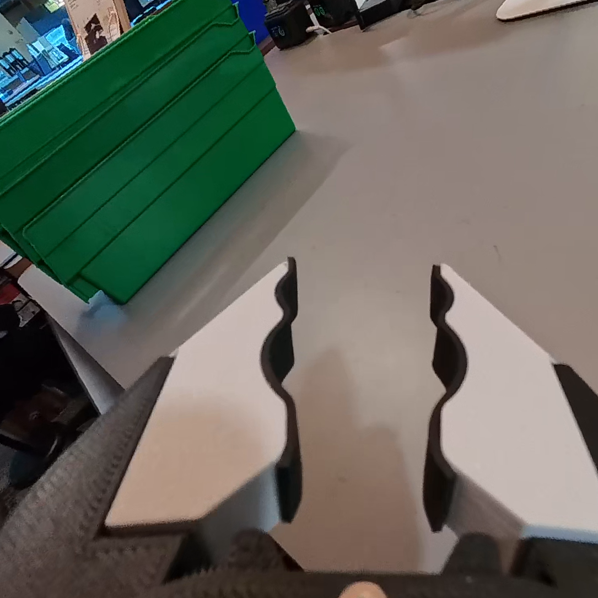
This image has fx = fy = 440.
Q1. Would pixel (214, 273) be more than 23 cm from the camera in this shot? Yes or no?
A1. Yes

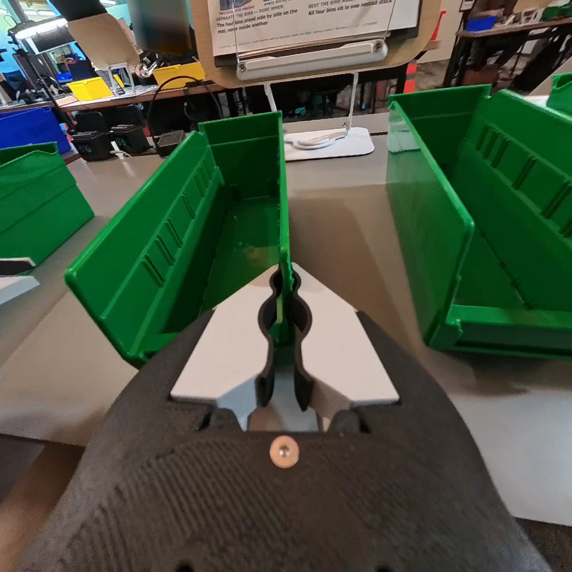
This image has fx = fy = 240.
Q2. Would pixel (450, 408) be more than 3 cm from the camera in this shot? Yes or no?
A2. Yes

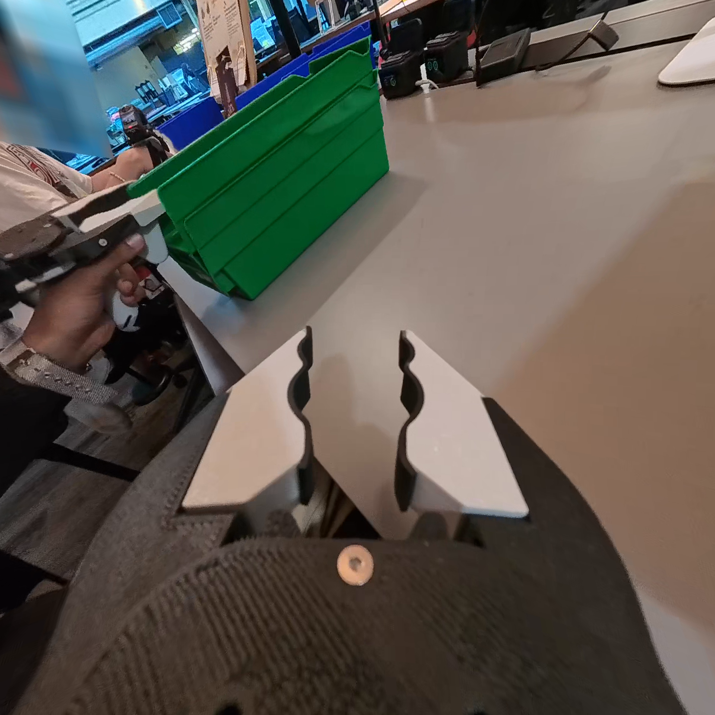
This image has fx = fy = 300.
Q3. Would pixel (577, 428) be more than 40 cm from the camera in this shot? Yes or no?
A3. No

